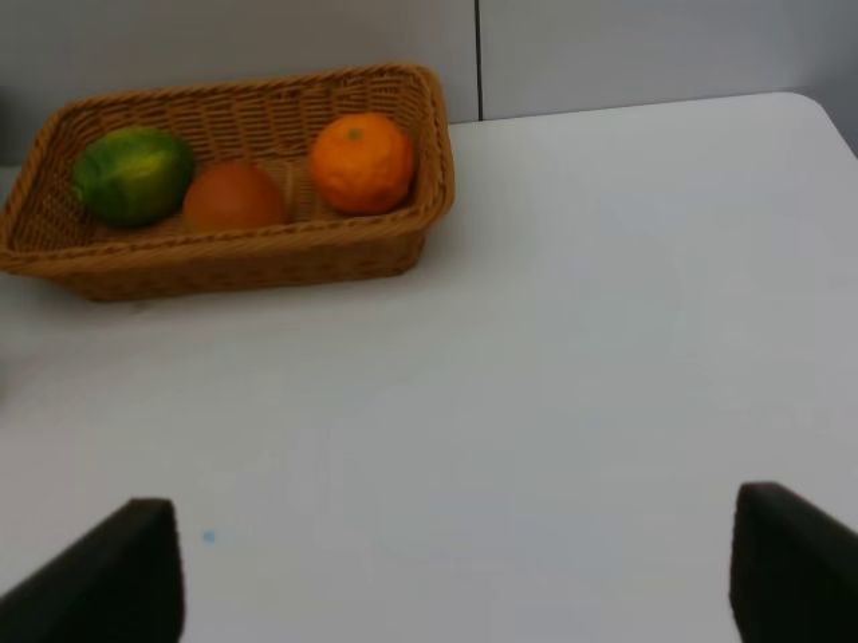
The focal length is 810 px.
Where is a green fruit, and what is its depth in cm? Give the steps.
Position in the image: (136, 173)
Opposite edges: (134, 127), (134, 227)
Size in the image = 227 - 127 = 100 px
True size ≈ 7.0 cm
Distance = focal length * true size / size in the image = 810 * 7.0 / 100 = 56.7 cm
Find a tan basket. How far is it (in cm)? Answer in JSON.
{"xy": [266, 123], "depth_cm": 65.8}
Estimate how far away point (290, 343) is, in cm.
53.6
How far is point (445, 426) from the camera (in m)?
0.476
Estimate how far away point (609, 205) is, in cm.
61.2
